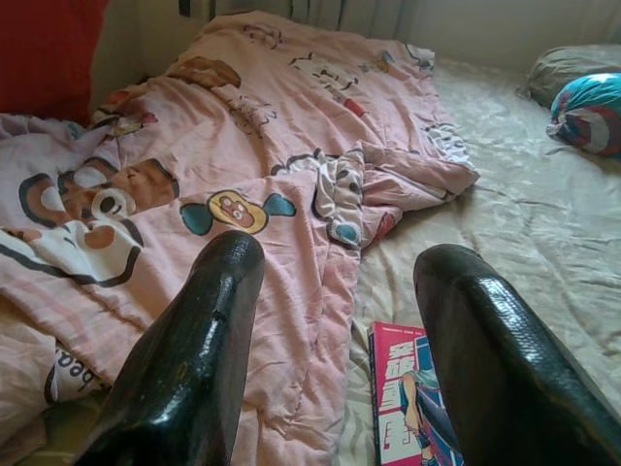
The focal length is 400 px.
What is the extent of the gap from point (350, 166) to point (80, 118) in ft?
1.758

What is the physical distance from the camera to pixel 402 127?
868 millimetres

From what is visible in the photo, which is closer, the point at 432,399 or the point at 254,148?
the point at 432,399

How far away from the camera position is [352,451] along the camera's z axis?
35.9 centimetres

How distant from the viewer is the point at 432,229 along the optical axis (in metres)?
0.646

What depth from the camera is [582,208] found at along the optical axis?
799 mm

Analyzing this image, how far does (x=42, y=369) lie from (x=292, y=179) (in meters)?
0.379

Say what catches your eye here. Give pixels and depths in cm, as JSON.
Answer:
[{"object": "book", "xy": [402, 409], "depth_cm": 39.2}]

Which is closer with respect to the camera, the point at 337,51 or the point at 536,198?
the point at 536,198

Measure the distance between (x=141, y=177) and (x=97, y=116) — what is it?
0.359 m

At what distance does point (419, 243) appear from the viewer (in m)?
0.612

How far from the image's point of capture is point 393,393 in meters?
0.403

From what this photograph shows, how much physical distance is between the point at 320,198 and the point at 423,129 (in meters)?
0.459

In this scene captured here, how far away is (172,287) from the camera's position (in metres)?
0.395

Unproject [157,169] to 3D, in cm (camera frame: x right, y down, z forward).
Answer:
(-22.1, -9.3, 56.3)

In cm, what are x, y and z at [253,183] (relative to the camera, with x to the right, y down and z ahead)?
(-8.2, -7.2, 56.2)

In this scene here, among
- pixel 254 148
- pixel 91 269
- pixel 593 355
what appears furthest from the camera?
pixel 254 148

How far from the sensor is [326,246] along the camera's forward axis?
1.668 feet
